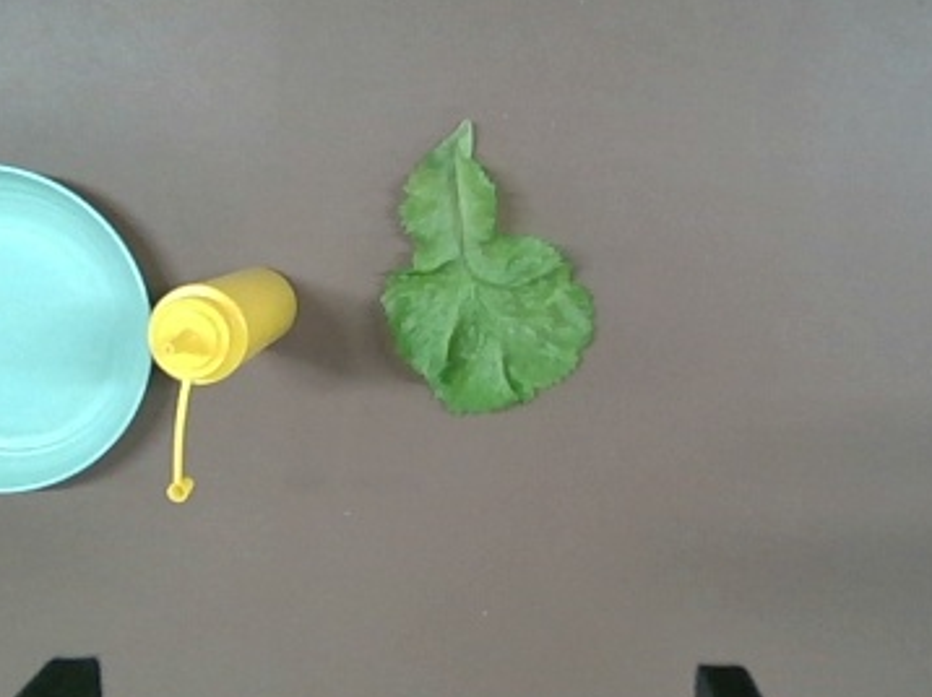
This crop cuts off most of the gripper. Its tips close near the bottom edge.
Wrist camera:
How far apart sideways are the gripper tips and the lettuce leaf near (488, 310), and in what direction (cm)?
Right 2.3 cm.

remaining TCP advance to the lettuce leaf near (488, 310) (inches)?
Around 17.4 in.

